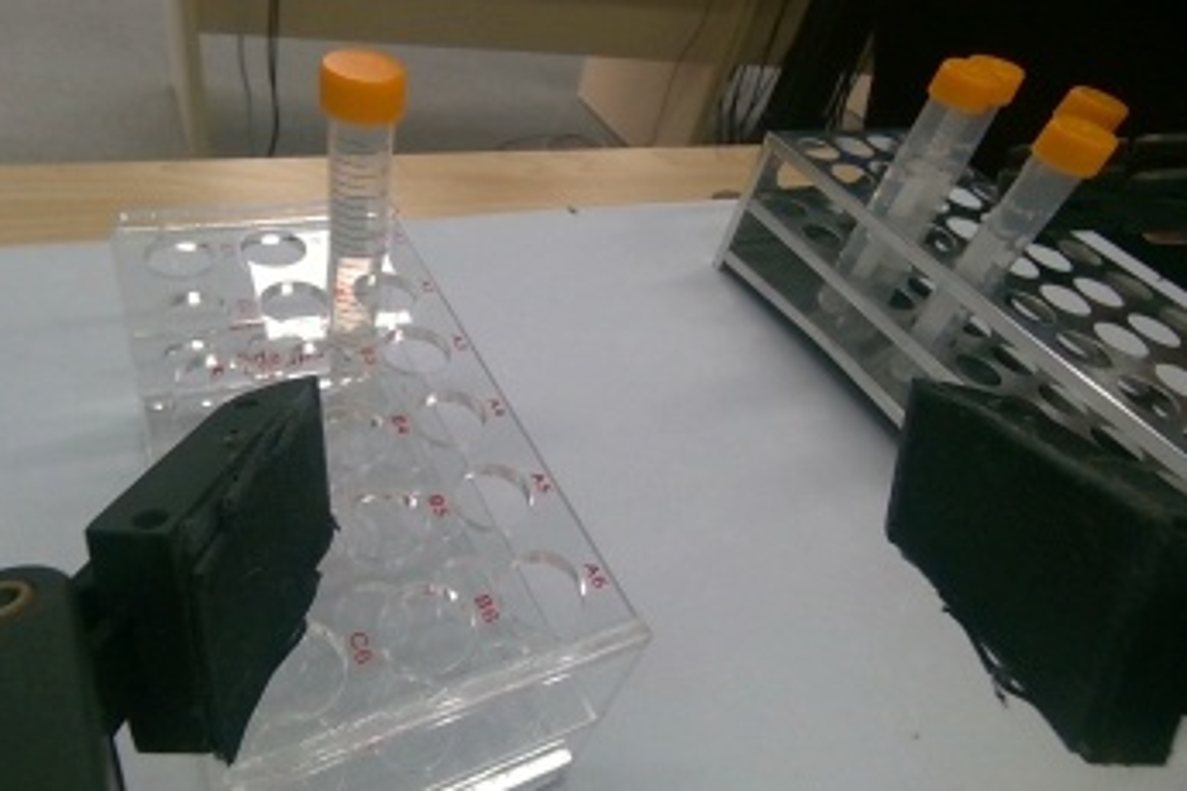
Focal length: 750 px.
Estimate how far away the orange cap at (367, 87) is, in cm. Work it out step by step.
True size ≈ 1.9 cm
Endpoints: (321, 87), (404, 87)
Size in the image = 404 - 321 = 83 px
Depth = focal length * true size / size in the image = 750 * 1.9 / 83 = 17.2 cm
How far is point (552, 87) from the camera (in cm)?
230.5
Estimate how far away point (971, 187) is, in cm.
33.7
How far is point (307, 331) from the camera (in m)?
0.185
